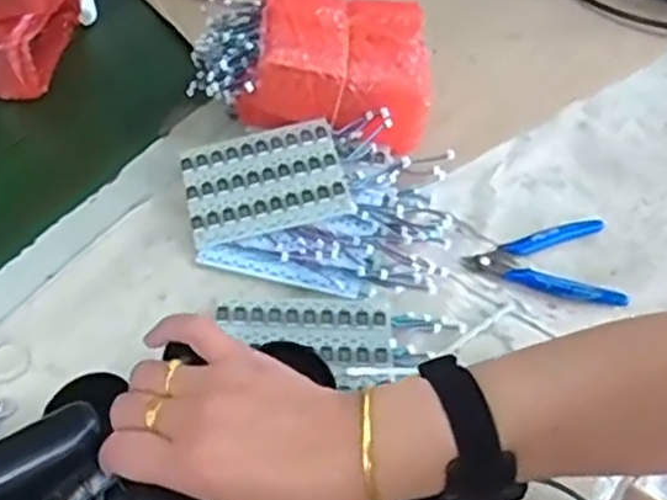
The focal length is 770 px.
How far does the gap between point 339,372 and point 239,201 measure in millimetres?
164

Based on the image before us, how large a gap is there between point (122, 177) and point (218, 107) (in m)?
0.115

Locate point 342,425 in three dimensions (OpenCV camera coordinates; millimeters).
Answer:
(4, 87, 384)

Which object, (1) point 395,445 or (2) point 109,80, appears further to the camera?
(2) point 109,80

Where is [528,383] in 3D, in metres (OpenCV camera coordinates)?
(0.099, 0.068, 0.401)

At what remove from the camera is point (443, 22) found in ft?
2.850

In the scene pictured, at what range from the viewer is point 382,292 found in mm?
592

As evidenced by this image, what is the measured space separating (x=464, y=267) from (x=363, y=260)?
0.081 meters

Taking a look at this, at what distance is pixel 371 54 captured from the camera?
63.6cm

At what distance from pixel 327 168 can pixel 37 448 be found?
307 mm

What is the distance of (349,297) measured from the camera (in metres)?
0.577

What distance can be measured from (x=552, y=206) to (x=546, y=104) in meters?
0.228

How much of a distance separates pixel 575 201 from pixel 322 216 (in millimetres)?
222

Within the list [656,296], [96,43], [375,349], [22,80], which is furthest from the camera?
[96,43]

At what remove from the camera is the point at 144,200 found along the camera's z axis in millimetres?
632

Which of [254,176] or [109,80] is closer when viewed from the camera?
[254,176]

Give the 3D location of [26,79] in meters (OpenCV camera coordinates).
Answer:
(-0.282, -0.157, 0.681)

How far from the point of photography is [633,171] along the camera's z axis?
27.59 inches

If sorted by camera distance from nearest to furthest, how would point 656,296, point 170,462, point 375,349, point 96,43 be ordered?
1. point 170,462
2. point 375,349
3. point 656,296
4. point 96,43

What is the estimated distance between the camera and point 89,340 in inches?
21.39

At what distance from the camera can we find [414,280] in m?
0.581

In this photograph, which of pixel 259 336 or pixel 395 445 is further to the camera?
pixel 259 336

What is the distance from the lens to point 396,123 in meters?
0.657
